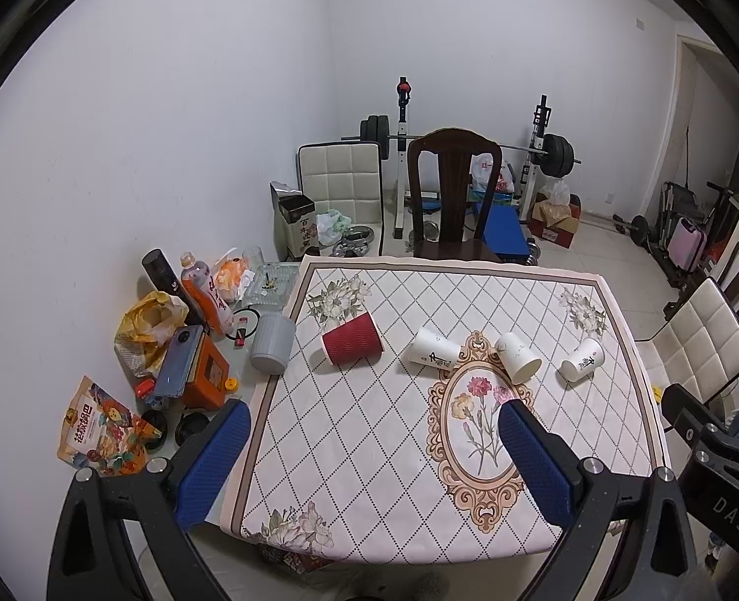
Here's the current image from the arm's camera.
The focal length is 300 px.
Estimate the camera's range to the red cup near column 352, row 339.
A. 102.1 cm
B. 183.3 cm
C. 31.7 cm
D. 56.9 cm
D. 56.9 cm
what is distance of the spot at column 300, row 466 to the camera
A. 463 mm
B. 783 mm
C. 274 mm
A. 463 mm
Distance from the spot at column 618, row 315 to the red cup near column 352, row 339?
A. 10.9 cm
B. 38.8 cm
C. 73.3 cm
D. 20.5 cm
C. 73.3 cm
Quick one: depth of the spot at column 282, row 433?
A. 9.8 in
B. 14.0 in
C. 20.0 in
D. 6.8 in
C. 20.0 in
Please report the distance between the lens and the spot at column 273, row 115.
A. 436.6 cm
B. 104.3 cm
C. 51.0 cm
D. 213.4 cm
B. 104.3 cm
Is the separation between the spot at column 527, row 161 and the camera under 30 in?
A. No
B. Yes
A. No
